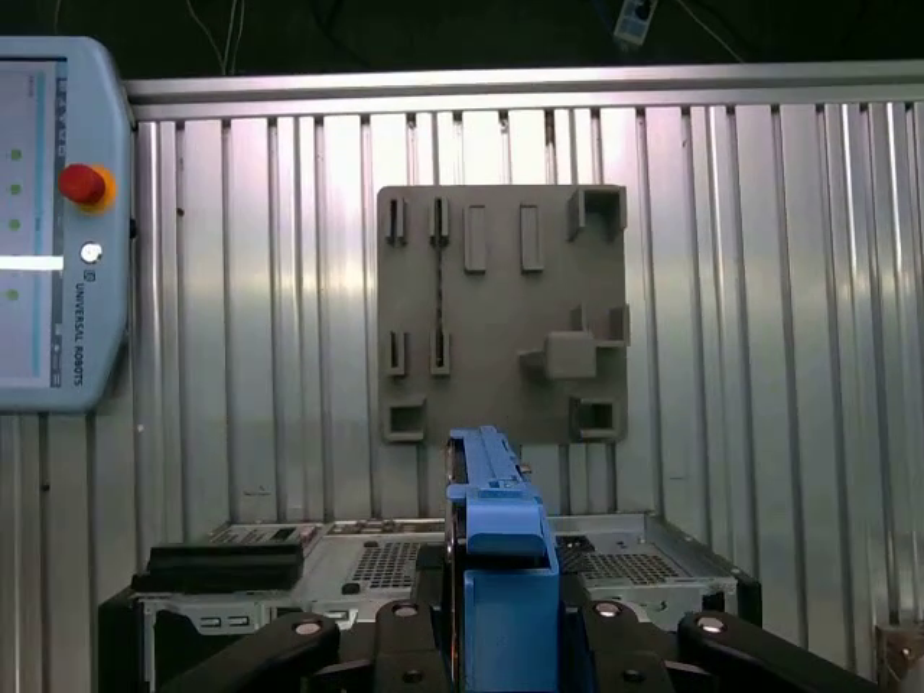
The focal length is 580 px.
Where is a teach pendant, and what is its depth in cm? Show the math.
Pixel: (44, 233)
Endpoints: (67, 36), (67, 413)
Span in the image = 413 − 36 = 377 px
True span ≈ 29.8 cm
Depth = focal length × true span ÷ span in the image = 580 × 29.8 ÷ 377 = 45.8 cm
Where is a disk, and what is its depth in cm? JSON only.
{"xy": [498, 536], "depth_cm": 12.9}
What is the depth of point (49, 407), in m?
0.45
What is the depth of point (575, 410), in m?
0.47
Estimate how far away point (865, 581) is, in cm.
48.5
